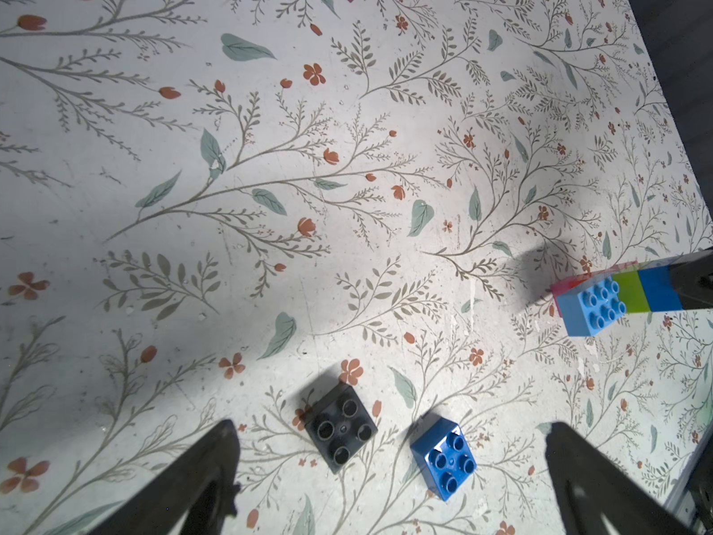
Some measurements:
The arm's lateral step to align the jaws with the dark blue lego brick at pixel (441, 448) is 26 millimeters to the right.
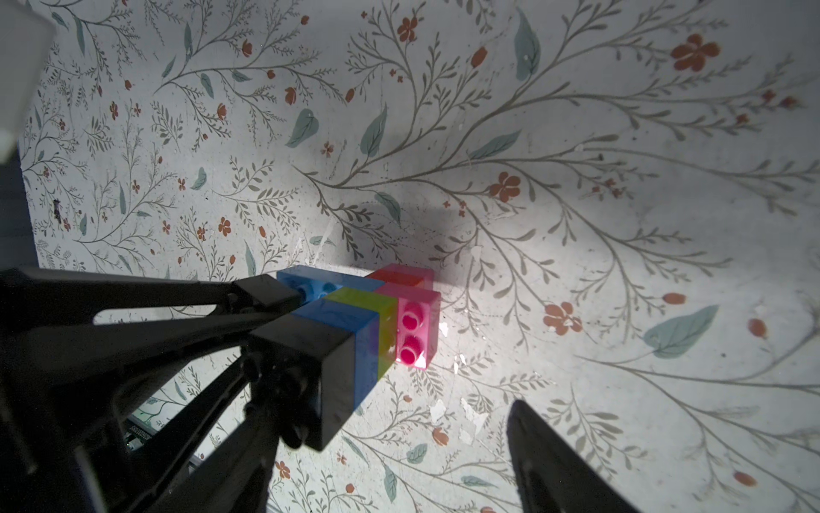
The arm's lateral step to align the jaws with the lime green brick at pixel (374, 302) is 12 millimeters to the left.
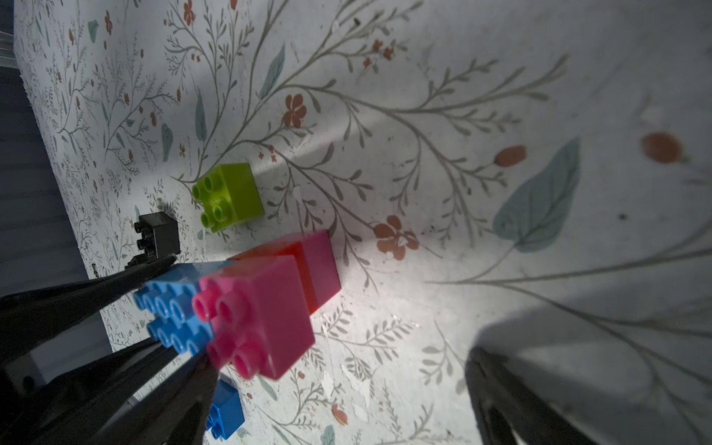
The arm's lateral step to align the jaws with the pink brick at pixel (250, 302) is 30 millimeters to the left.
